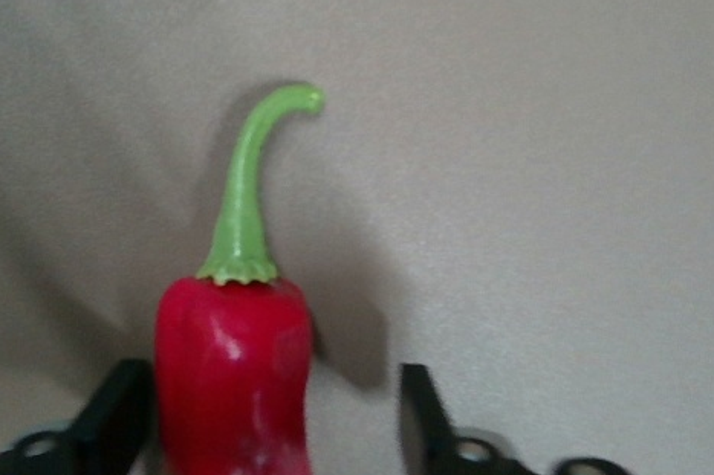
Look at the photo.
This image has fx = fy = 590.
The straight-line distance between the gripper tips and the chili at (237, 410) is 4.5 cm.
